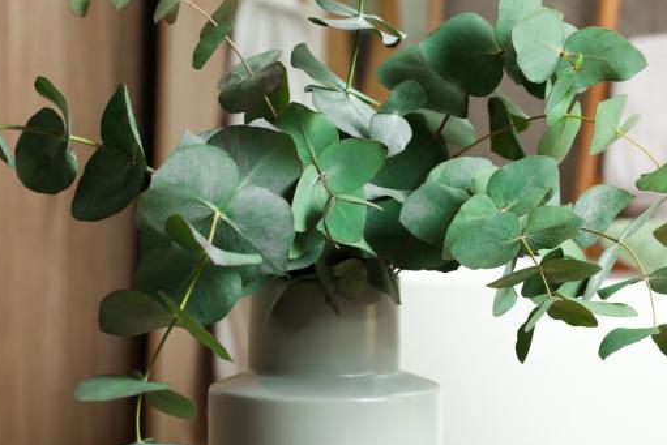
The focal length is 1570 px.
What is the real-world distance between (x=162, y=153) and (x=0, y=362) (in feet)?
2.18

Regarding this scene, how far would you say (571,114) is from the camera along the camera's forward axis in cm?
107

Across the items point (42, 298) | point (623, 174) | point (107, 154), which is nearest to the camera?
point (107, 154)

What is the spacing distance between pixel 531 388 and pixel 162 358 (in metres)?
2.20

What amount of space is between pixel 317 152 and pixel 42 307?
3151mm

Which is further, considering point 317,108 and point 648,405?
point 648,405

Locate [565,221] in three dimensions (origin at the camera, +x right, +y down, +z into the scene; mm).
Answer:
(145, -1, 970)

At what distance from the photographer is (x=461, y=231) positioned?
3.17 feet

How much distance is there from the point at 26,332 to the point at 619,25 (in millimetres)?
1686

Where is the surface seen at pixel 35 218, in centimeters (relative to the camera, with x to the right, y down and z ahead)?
(-76, -1, 404)

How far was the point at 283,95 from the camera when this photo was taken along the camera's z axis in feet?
3.40

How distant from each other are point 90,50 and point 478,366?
2459 mm

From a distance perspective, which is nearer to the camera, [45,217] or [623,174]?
[623,174]

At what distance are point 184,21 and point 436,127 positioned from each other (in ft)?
9.91

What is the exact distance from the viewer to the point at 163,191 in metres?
0.92

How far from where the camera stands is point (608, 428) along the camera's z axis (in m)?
1.92

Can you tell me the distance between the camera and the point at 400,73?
3.57 ft

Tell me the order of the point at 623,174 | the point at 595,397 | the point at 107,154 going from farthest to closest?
the point at 623,174, the point at 595,397, the point at 107,154

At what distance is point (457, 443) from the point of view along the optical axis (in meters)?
1.96

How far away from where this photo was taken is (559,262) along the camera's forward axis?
37.6 inches

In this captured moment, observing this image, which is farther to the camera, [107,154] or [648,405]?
[648,405]

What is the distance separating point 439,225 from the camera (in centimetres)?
100

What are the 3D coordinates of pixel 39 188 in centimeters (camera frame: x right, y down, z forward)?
(-18, -2, 98)
